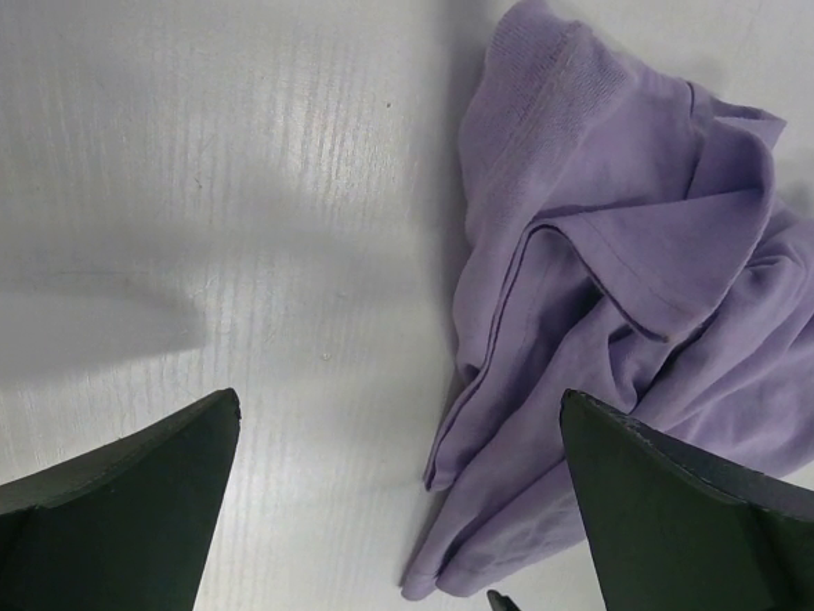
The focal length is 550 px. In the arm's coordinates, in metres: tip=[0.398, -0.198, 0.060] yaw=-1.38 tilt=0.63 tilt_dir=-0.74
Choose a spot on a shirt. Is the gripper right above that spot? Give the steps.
Shirt: pixel (622, 277)
Spot straight below the gripper: (324, 332)
Offset right in the image ~ 0.087 m
Offset up in the image ~ 0.018 m
Image right, in the arm's axes = (cos(yaw), sin(yaw)) = (cos(-1.38), sin(-1.38)) = (0.190, -0.982)
Image up, in the arm's axes = (-sin(yaw), cos(yaw)) = (0.982, 0.190)
Move = offset right * image right + offset up * image up = 0.087 * (0.190, -0.982) + 0.018 * (0.982, 0.190) = (0.034, -0.082) m
New position = tip + move = (0.398, -0.198) + (0.034, -0.082) = (0.432, -0.280) m
Distance to move = sqrt(0.034**2 + (-0.082)**2) = 0.089 m
Lined up (within 0.02 m)? 0.089 >= 0.02, so no
